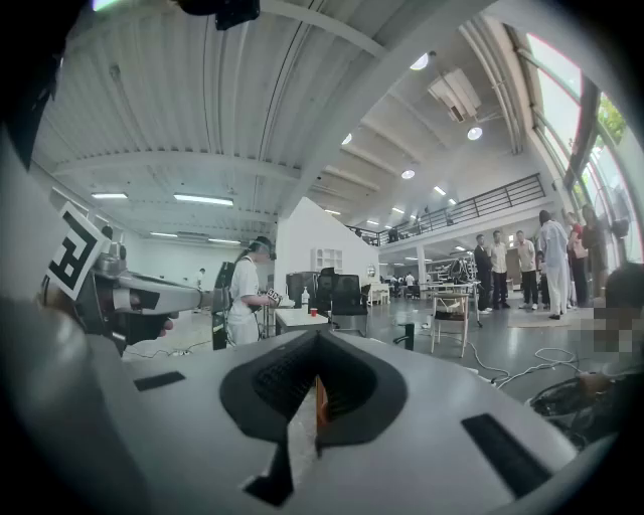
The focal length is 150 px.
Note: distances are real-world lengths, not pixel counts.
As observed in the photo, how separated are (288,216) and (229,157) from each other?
186.8 centimetres

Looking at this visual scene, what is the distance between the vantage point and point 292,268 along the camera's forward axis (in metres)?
4.045

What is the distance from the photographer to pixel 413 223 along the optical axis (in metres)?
6.113

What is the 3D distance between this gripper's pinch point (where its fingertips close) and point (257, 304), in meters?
1.223

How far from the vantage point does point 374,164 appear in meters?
5.975

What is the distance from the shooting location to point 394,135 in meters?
4.396

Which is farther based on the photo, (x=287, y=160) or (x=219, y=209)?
(x=219, y=209)

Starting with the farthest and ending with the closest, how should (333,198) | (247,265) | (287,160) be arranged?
(333,198) → (287,160) → (247,265)

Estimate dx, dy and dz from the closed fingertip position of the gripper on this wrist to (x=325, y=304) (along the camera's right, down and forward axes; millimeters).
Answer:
(76, 878, 2687)

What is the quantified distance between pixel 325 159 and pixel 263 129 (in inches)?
34.74

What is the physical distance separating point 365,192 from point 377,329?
750.9 cm

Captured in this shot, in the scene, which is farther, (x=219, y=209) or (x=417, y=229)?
(x=417, y=229)

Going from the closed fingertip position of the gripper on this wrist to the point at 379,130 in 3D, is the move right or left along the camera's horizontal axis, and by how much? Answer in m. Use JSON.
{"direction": "right", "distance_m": 2.026}

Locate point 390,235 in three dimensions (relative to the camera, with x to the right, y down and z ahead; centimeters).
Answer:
(330.8, -91.9, 690.3)

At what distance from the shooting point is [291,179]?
2.222m

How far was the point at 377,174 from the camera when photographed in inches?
265.01

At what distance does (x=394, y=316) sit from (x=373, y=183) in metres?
6.796

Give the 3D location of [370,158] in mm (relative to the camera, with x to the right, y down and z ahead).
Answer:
(2049, -4052, 5601)

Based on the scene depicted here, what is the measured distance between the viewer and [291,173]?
7.148 feet

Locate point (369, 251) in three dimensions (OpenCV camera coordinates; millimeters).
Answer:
(1802, -115, 5579)

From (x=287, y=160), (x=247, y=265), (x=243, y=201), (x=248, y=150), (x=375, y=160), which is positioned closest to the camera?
(x=247, y=265)

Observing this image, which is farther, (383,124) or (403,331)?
(383,124)

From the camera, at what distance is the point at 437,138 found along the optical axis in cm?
400.2

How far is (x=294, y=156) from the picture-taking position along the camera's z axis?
2012 mm

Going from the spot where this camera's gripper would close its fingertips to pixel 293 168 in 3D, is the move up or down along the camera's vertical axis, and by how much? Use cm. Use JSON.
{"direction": "up", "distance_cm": 143.0}

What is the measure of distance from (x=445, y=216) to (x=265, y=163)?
6256 mm

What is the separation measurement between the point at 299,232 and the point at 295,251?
1.941ft
